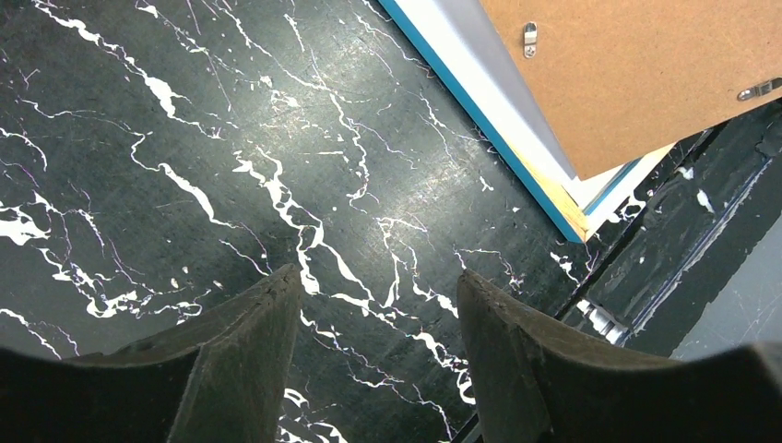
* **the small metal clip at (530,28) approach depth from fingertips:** 0.19 m
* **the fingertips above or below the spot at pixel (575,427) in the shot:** Above
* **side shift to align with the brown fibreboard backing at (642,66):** Right: 0.17 m
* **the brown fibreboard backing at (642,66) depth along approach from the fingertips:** 0.16 m
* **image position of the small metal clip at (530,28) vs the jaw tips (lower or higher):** Higher
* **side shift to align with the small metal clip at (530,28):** Right: 0.10 m
